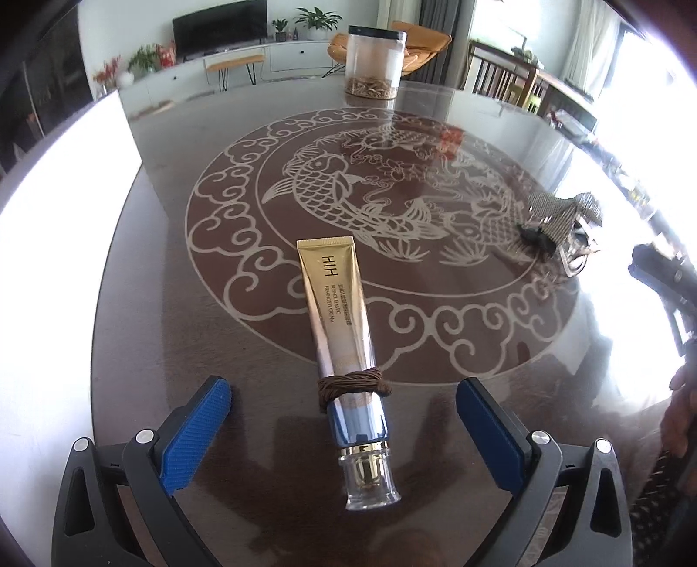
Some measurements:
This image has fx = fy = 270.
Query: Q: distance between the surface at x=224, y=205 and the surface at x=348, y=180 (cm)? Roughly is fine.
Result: About 10 cm apart.
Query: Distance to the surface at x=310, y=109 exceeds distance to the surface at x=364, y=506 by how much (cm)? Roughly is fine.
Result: I'd say 20 cm.
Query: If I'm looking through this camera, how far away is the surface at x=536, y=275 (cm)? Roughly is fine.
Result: Around 16 cm.
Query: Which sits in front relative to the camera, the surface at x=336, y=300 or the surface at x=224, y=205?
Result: Going with the surface at x=336, y=300.
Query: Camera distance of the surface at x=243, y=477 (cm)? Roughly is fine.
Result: Around 10 cm.
